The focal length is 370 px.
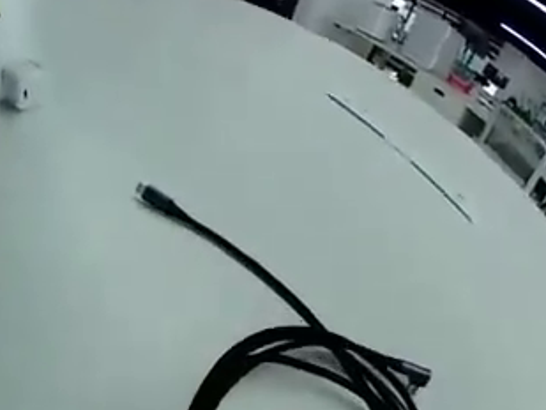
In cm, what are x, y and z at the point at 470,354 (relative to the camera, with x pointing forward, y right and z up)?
(24.9, 16.2, -10.2)

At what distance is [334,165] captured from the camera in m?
0.381

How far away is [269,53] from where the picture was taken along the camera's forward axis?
699mm

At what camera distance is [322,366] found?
17.8cm

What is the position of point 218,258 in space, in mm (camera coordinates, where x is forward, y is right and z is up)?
(214, -32, -31)

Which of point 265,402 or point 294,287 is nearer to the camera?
point 265,402

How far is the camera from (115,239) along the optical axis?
0.642ft

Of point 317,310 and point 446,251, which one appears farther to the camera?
point 446,251

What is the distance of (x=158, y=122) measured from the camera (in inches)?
12.59

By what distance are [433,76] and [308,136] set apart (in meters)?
2.285

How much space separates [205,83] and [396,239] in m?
0.282

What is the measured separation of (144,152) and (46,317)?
160mm

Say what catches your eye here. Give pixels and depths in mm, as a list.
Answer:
- adapter [18, 83]: 255 mm
- plug [147, 193]: 229 mm
- thin strip [428, 177]: 495 mm

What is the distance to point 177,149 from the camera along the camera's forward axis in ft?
0.962

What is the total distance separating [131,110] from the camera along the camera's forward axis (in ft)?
1.060

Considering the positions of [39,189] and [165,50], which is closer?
[39,189]

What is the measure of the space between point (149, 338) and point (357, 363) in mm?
111

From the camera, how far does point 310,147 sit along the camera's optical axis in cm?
39.2
